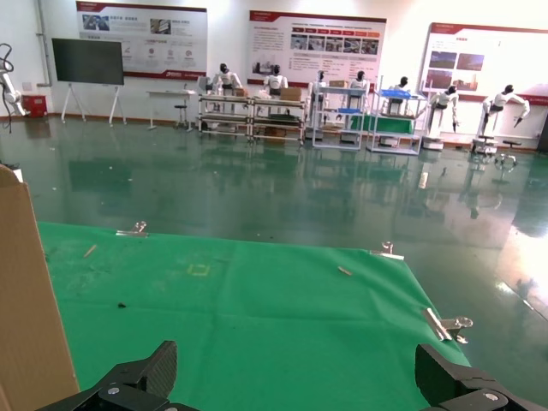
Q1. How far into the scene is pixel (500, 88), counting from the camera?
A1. 5.01 meters.

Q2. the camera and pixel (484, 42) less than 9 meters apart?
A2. Yes.

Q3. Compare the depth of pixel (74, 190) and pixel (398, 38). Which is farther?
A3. Pixel (398, 38).

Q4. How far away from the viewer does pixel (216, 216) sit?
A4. 2.73 meters.

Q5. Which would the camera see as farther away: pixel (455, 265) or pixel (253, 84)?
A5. Pixel (253, 84).

